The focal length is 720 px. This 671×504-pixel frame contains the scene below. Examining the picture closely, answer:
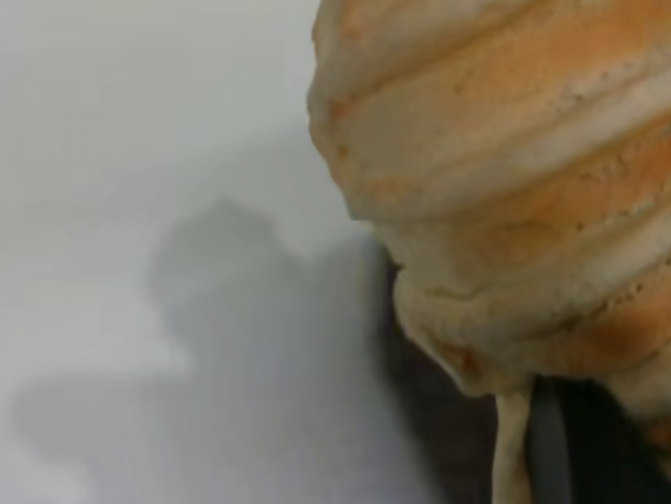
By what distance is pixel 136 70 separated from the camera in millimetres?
348

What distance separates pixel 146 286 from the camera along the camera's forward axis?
0.32m

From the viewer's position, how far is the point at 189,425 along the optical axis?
1.022 ft

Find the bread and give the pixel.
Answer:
[515,157]

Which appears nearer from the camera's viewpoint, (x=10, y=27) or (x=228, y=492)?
(x=228, y=492)

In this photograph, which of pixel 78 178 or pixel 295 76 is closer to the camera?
pixel 78 178

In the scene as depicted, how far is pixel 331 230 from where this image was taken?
351 millimetres

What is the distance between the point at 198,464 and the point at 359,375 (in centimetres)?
8.1

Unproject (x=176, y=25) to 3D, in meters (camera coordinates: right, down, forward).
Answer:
(-0.079, -0.112, 0.359)

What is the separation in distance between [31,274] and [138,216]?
0.168 ft

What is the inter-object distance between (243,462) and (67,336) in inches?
3.62

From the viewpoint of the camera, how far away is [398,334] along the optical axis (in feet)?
1.14

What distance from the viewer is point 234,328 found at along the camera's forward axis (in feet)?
1.07

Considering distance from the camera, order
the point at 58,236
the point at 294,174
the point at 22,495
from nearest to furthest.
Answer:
the point at 22,495 < the point at 58,236 < the point at 294,174

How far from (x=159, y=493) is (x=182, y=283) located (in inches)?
3.52

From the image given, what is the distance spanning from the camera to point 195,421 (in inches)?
12.31

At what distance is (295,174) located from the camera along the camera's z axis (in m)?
0.35

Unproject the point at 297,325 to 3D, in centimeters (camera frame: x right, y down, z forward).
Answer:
(-1.8, 3.4, 33.5)
